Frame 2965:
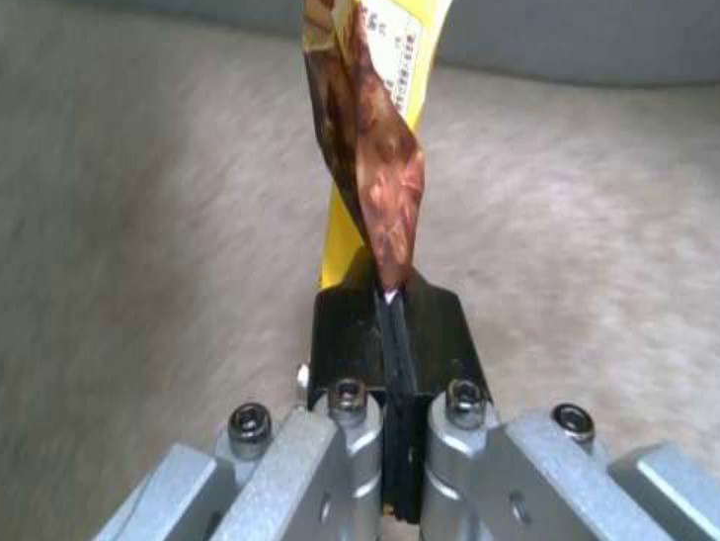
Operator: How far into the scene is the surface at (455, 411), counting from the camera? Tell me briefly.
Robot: Approximately 95 mm.
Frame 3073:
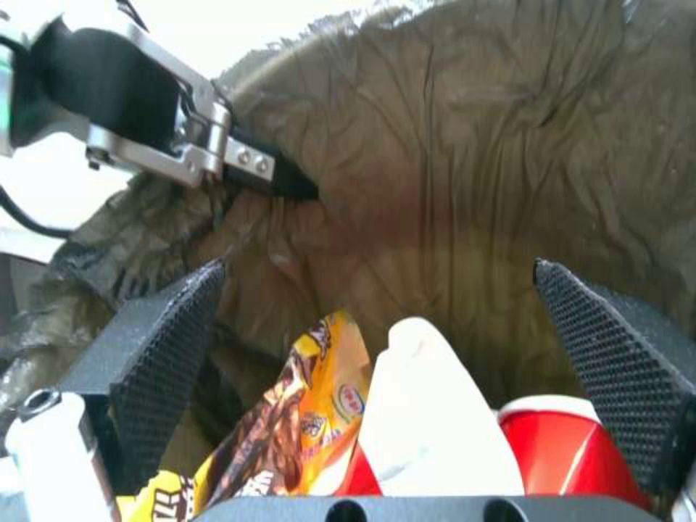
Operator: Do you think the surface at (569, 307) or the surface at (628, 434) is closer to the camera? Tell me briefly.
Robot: Closer: the surface at (628, 434)
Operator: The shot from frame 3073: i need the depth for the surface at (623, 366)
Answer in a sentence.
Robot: It's about 84 mm away.
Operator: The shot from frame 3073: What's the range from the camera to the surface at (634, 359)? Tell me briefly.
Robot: Somewhere near 81 mm.
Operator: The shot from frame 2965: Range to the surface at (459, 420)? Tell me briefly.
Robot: Looks like 95 mm.
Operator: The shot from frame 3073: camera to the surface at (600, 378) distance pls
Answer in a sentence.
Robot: I'd say 91 mm.
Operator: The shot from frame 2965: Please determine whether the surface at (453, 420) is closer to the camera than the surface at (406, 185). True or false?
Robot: true
